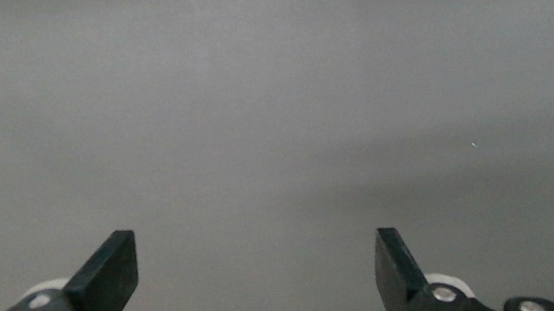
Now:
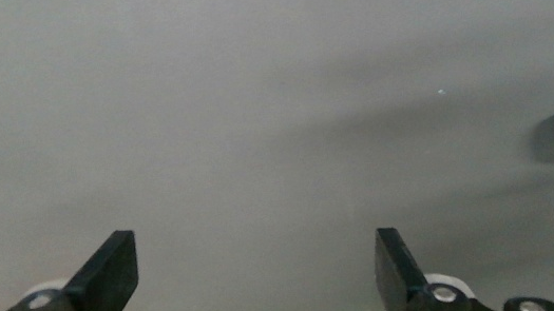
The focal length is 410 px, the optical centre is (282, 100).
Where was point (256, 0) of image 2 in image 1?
[316, 55]
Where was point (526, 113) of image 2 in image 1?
[551, 170]
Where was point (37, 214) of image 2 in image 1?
[98, 232]
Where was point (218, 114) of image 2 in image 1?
[273, 151]
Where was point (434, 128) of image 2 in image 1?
[466, 178]
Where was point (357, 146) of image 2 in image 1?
[395, 189]
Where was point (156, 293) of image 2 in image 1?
out of view
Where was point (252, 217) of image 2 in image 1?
[294, 251]
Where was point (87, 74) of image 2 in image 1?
[163, 107]
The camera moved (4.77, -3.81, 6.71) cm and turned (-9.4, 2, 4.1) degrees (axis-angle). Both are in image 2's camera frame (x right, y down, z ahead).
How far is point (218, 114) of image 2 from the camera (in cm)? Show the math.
Same point in image 1: (273, 151)
Lens distortion: small
With the camera's turn undone = (273, 151) rotated by (9.4, -2, -4.1) degrees = (260, 85)
Parallax in x = 260 - 218 = 42 px
Pixels from centre = 260 - 282 = -22 px
Depth = (focal length * move right - pixels from centre * move ahead) / parallax = (410 * 4.77 - (-22) * 6.71) / 42 = (1955.7 - (-147.62)) / 42 = 2103.32 / 42 = 50.1 cm
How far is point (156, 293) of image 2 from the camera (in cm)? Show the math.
Same point in image 1: out of view, so can't triangulate
Depth ≈ 56.6 cm
